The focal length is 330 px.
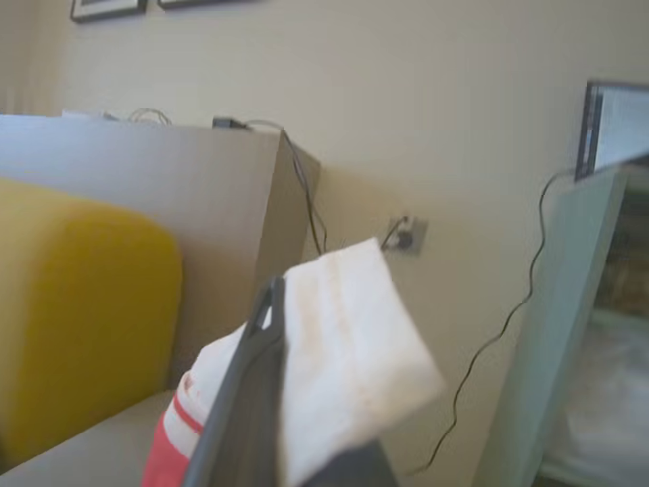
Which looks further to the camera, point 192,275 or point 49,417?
point 192,275

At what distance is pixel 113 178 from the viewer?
821 mm

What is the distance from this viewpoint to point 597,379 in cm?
61.1

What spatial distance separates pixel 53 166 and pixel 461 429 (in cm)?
136.5

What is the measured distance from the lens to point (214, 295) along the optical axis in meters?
0.712

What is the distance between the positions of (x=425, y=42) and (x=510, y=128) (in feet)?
1.013

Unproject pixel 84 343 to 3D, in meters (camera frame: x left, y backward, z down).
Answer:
(0.415, -0.516, 0.174)

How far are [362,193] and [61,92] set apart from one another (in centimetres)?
139.2

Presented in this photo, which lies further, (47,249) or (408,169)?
(408,169)

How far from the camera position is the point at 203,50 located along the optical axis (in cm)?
109.5

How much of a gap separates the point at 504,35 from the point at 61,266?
1.083 meters

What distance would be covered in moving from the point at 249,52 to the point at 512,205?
88.0 cm

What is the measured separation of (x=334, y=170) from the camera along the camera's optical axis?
967 millimetres

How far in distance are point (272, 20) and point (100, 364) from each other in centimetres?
105.6

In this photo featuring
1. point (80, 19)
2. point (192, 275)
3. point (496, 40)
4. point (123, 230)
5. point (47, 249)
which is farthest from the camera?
point (80, 19)

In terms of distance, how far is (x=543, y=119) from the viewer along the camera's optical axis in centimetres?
83.9

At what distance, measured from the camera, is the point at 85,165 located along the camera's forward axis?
2.803ft

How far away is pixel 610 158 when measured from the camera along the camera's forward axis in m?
0.764

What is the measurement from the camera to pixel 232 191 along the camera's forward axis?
0.716m

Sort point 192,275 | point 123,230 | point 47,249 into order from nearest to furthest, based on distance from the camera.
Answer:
point 47,249 < point 123,230 < point 192,275

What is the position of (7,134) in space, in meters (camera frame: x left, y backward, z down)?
(1.063, -0.977, -0.372)

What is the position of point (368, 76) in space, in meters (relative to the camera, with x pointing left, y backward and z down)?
(-0.117, -0.942, -0.458)

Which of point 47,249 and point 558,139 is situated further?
point 558,139
